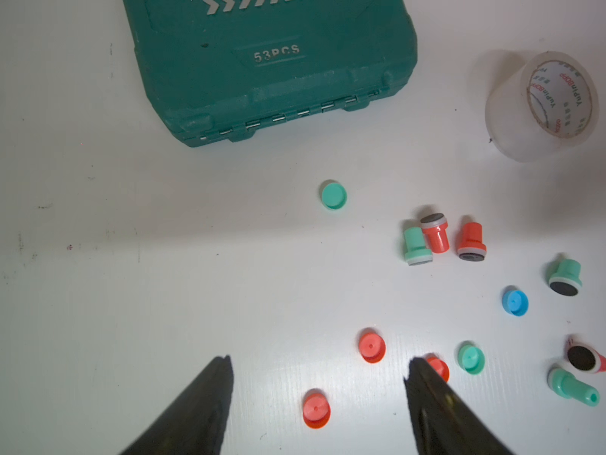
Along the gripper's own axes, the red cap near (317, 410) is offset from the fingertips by 0.3cm left, 16.7cm down and 8.0cm forward.
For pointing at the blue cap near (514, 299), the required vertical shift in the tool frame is down.
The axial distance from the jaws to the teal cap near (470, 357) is 12.0cm.
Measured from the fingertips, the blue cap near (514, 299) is 28.8cm away.
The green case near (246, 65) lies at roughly 21.2cm from the camera.
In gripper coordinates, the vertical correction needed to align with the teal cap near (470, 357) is 15.0cm down.
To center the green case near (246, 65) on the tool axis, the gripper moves 6.1cm left and 10.5cm up.
